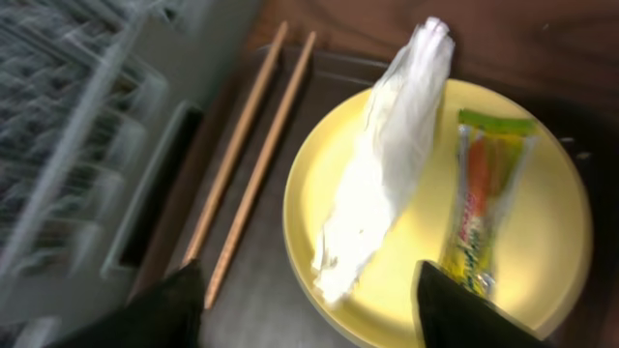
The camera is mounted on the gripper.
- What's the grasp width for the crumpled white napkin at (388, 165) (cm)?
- I'd estimate 4.8 cm.
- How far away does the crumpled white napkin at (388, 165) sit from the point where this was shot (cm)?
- Close to 21.6 cm.
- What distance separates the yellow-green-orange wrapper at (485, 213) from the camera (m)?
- About 0.198 m.
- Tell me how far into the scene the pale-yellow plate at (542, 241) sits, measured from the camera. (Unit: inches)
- Roughly 7.4 in.
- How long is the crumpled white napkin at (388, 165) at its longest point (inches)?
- Somewhere around 8.1 in.
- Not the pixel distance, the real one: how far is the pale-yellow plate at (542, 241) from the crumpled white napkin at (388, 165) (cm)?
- ~10.2 cm
